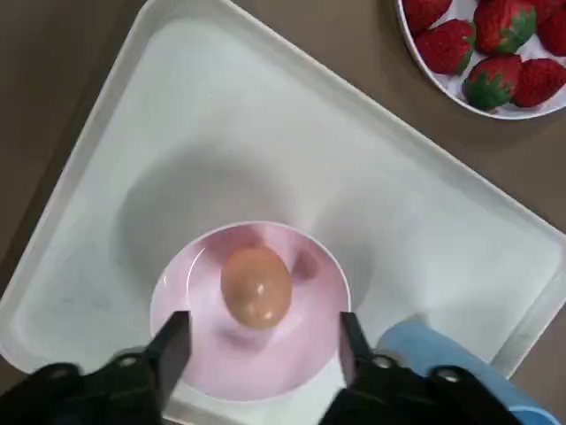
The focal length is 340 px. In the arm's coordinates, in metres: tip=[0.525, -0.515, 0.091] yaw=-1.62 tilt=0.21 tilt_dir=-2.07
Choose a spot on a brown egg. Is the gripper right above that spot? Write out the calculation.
Brown egg: at (256, 285)
Where the gripper would land: (257, 290)
Gap right in the picture: about 0.001 m
Gap up in the picture: about 0.002 m
Picture right, in the arm's axes = (cos(yaw), sin(yaw)) = (cos(-1.62), sin(-1.62)) = (-0.049, -0.999)
Picture up, in the arm's axes = (-sin(yaw), cos(yaw)) = (0.999, -0.049)
Move = gap right * picture right + gap up * picture up = 0.001 * (-0.049, -0.999) + 0.002 * (0.999, -0.049) = (0.002, -0.001) m
New position = tip + move = (0.525, -0.515) + (0.002, -0.001) = (0.527, -0.516) m
Distance to move = sqrt(0.002^2 + (-0.001)^2) = 0.002 m
Lined up (within 0.02 m)? 0.002 < 0.02, so yes
